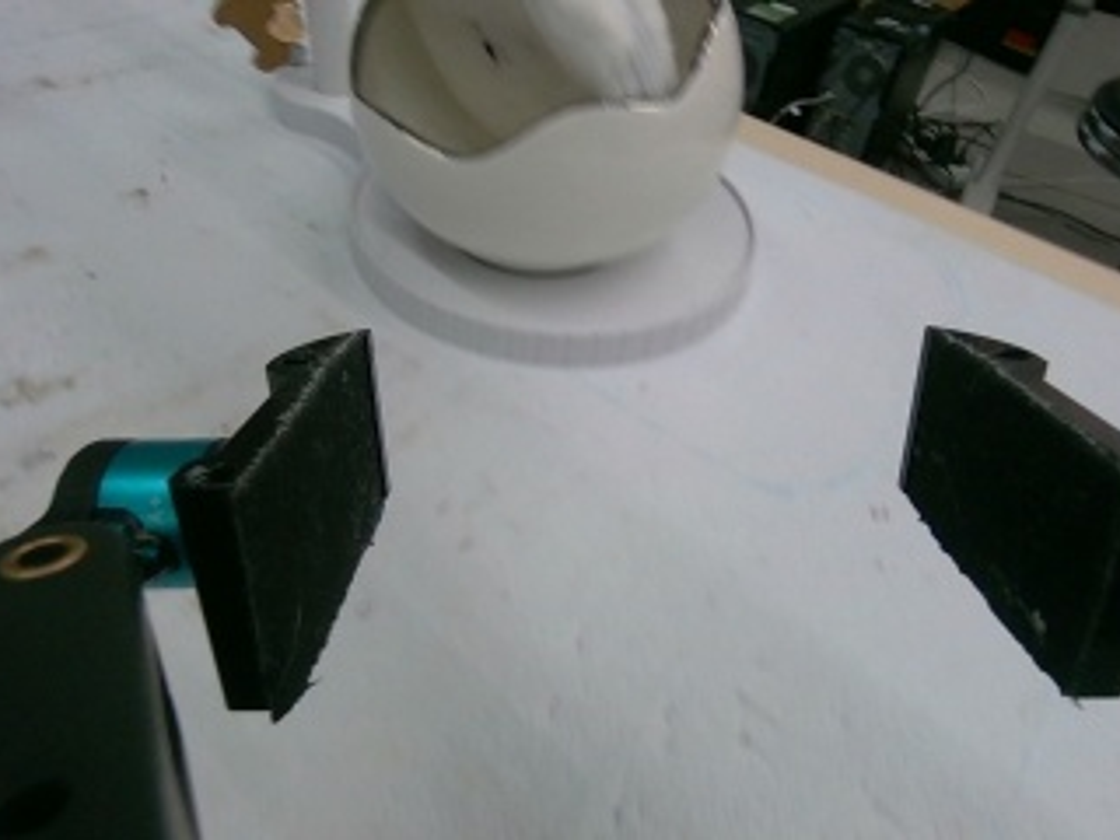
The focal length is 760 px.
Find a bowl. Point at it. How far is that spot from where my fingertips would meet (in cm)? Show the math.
Where the fingertips would meet: at (644, 463), depth ≈ 11.2 cm
Bowl: at (544, 176), depth ≈ 22.3 cm
Ahead = object depth - fingertip depth = 22.3 - 11.2 = 11.1 cm
Right of the fingertips ≈ -2.0 cm
Down from the fingertips ≈ -7.8 cm
Straight-line distance = √(ahead² + right² + down²) = √(11.1² + (-2.0)² + (-7.8)²) = 13.7 cm
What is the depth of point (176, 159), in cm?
33.7
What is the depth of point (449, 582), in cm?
20.5
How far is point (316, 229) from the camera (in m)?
0.310
